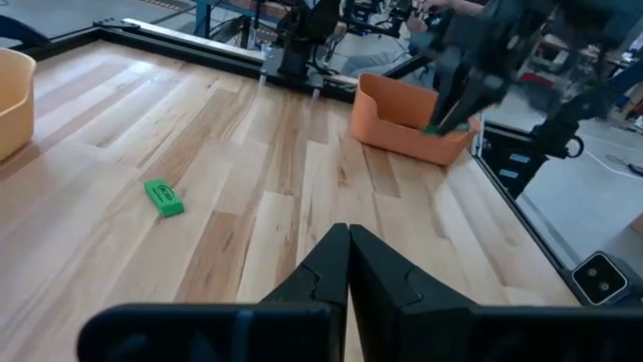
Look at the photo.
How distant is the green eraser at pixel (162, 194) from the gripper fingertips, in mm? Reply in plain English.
The green eraser at pixel (162, 194) sits 259 millimeters from the gripper's fingertips.
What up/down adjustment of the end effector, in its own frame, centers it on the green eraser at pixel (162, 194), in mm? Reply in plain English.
The up/down move of the end effector in its own frame that lines it up with the green eraser at pixel (162, 194) is 60 millimeters down.
